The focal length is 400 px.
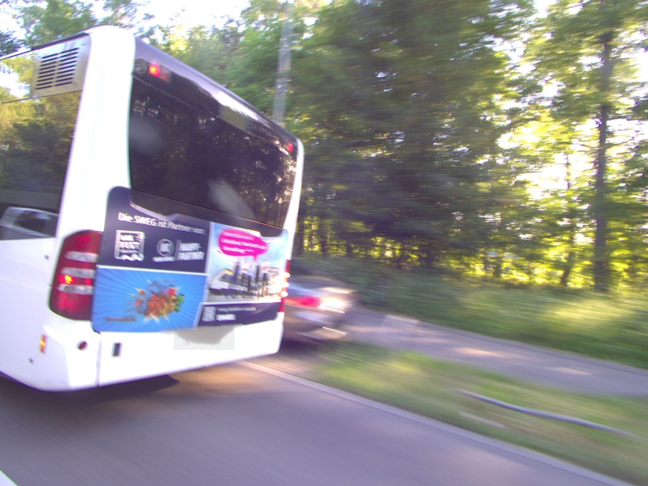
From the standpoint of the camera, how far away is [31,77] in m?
3.01

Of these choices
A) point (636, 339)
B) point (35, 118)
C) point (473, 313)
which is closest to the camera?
point (35, 118)

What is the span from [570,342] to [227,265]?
7.69 m

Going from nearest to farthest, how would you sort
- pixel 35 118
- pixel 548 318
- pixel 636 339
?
1. pixel 35 118
2. pixel 636 339
3. pixel 548 318

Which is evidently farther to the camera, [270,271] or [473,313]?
[473,313]

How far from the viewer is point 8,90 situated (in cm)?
337

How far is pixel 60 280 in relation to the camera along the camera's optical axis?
253 cm

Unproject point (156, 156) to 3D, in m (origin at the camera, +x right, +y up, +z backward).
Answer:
(-1.00, 0.49, -2.40)

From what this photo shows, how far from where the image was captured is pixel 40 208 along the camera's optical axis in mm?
2877

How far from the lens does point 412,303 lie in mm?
9891

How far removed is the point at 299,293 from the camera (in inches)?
153

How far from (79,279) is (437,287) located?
8.69m

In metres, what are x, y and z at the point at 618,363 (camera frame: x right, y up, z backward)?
(5.48, -2.17, -7.43)

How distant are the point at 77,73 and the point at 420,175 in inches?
308

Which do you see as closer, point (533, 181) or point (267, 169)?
point (267, 169)

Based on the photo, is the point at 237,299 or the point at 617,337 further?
the point at 617,337

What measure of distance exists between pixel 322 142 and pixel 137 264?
2271mm

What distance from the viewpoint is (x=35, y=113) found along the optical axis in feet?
9.73

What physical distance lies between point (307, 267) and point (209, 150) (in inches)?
65.8

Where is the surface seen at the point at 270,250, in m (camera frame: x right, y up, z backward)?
(-0.46, -0.06, -3.40)

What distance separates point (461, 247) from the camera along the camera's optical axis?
1080 cm

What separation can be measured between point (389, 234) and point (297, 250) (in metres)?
7.13

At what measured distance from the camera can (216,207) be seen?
279 centimetres
